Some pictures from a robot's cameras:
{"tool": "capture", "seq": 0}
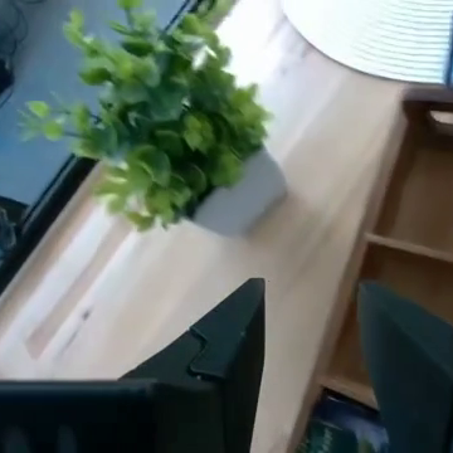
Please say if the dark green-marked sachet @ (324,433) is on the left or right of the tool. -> Should be right.
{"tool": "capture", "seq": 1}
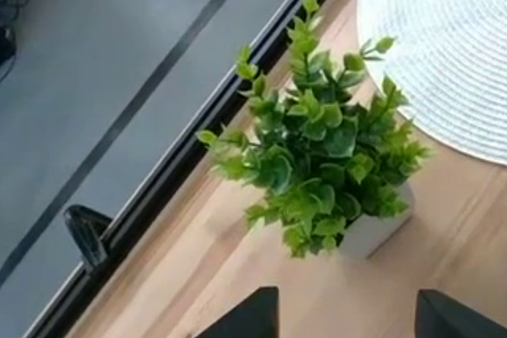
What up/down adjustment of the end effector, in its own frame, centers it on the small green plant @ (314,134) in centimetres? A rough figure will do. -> 1 cm up relative to the gripper axis.
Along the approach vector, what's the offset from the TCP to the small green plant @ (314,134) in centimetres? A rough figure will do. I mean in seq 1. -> Roughly 16 cm ahead of the tips.
